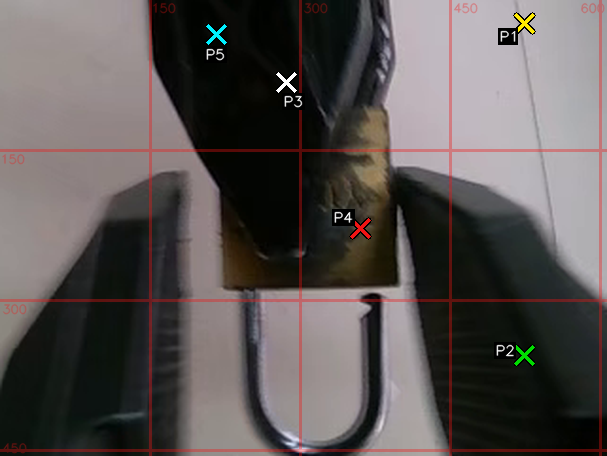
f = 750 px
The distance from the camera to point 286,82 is 83 millimetres.
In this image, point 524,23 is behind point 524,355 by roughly 263 millimetres.
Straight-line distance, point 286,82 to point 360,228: 21 millimetres.
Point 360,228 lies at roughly 93 millimetres from the camera.
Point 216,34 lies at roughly 83 millimetres from the camera.
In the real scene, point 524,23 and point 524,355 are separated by 291 millimetres, point to point.
